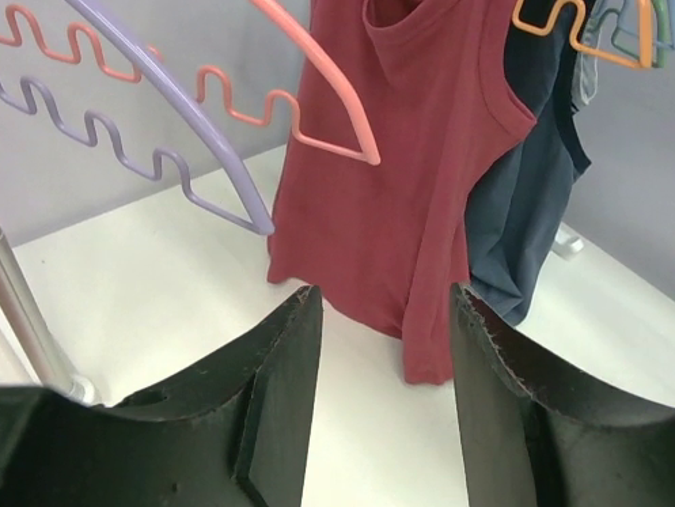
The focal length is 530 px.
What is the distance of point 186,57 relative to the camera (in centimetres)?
72.2

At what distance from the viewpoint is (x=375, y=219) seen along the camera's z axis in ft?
1.933

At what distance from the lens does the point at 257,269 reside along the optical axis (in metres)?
0.725

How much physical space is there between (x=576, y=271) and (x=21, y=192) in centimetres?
76.0

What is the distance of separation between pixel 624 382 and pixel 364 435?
33.1 centimetres

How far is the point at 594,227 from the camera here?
2.681 ft

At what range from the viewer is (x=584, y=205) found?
2.698ft

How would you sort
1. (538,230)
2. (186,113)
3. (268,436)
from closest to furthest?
(268,436) < (186,113) < (538,230)

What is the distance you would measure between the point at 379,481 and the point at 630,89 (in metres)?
0.599

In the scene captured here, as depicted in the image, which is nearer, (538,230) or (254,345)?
(254,345)

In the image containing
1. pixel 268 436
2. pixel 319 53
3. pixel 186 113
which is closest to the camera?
pixel 268 436

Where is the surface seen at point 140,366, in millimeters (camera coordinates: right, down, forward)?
(-220, 126, 620)

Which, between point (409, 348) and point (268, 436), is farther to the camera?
point (409, 348)

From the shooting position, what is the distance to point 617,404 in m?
0.067

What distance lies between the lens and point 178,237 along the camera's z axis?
75.6 centimetres

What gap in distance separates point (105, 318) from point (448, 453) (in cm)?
42.9

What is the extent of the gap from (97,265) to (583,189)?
2.361ft

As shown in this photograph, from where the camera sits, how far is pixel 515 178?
22.11 inches

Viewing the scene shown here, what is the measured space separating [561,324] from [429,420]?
0.237m

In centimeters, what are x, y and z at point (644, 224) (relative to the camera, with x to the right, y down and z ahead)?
(46.2, -4.2, 75.9)

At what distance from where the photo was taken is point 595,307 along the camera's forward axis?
27.91 inches

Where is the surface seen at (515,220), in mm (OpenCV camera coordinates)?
(206, -38, 598)

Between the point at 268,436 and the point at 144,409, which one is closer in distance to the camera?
the point at 144,409
